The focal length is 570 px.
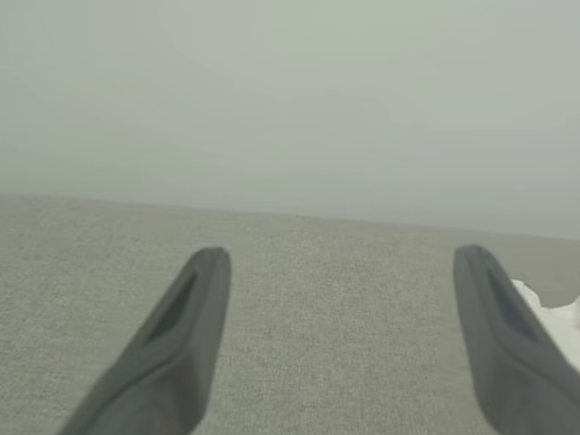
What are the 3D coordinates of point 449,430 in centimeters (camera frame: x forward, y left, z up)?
(27.3, -7.9, -10.7)

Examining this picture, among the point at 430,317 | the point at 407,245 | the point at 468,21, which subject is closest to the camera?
the point at 430,317

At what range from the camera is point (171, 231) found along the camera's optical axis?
0.45 m

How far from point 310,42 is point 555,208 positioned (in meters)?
0.34

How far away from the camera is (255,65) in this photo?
1.953ft

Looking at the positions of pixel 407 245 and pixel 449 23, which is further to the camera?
pixel 449 23

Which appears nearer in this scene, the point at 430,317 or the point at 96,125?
the point at 430,317

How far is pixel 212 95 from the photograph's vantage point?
0.61 meters

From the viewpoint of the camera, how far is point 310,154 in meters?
0.63

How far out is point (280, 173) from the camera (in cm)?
64.6

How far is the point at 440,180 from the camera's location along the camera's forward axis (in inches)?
25.17

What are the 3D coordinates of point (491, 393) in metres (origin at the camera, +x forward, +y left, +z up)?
(0.079, -0.029, -0.026)

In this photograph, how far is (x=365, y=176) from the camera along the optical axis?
0.64 m

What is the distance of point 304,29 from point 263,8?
0.04m

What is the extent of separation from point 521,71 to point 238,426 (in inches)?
18.96

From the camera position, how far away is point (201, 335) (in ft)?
0.28

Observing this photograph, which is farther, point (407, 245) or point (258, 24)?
point (258, 24)

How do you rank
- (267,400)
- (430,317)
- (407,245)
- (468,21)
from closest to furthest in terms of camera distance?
1. (267,400)
2. (430,317)
3. (407,245)
4. (468,21)

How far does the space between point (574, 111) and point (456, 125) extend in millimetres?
133

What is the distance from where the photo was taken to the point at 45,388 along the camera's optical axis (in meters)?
0.29

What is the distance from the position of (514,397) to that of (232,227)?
398mm

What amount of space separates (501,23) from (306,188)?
0.27m

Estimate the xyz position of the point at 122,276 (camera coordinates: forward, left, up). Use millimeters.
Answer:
(384, 108, -39)
